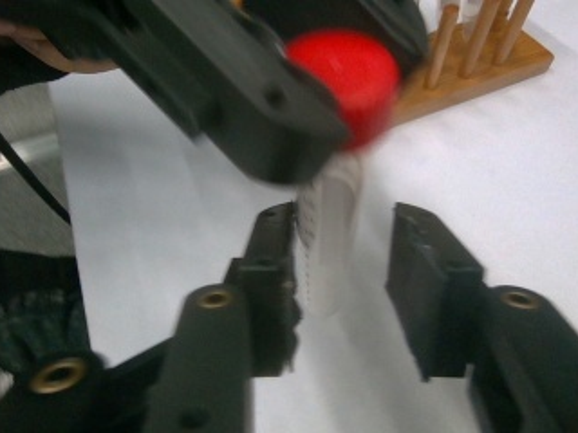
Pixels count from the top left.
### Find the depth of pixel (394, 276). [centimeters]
9.7 centimeters

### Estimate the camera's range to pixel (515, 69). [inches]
10.9 inches

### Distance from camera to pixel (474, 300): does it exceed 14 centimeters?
No

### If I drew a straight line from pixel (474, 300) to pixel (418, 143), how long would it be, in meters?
0.211 meters

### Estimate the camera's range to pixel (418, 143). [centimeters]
26.5 centimeters

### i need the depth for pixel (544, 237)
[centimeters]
22.0 centimeters

